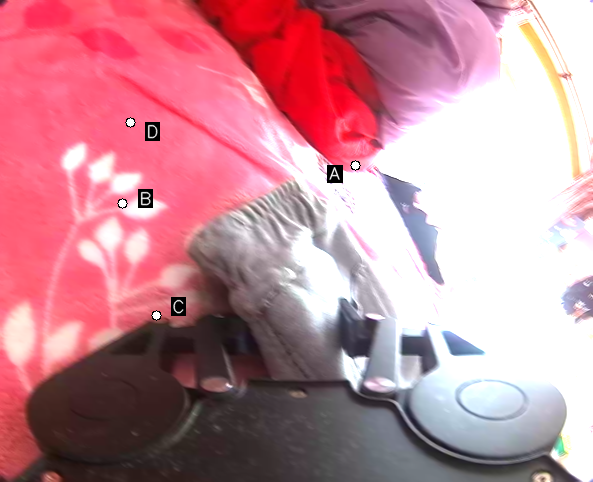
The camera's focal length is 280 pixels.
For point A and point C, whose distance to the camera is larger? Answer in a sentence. It's point A.
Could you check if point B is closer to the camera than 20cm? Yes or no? yes
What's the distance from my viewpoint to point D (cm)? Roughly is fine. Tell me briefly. Estimated at 12cm.
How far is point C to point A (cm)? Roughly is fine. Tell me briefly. approx 48cm
